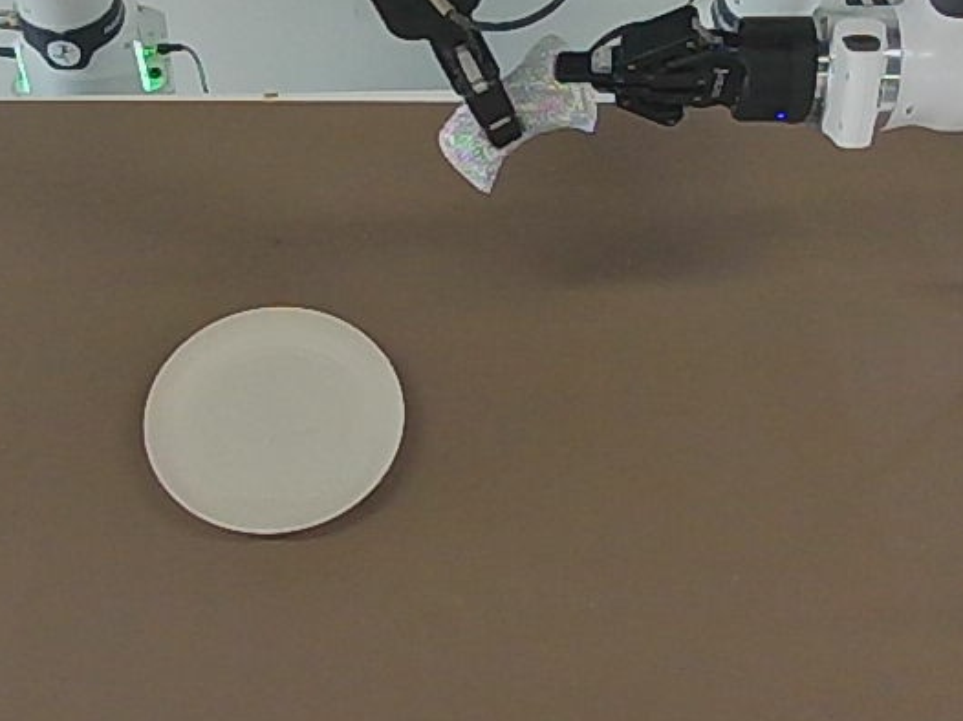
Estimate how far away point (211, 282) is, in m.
1.101
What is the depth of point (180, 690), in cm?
86.7
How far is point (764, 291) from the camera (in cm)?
110.3
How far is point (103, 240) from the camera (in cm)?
112.8
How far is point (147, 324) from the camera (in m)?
1.067
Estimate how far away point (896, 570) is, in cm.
93.3
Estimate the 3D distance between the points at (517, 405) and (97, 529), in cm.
38.0
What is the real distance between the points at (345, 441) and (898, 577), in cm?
47.7
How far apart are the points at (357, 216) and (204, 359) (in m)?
0.232
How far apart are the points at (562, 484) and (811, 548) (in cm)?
21.4
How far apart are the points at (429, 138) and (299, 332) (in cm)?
27.2
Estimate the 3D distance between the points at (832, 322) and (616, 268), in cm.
21.1
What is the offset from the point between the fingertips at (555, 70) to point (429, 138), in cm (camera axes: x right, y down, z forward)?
-9.2, 4.4, 3.6
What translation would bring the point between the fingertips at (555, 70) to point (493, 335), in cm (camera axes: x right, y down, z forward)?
-3.0, 19.8, 25.1
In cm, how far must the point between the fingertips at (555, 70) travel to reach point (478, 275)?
32.6
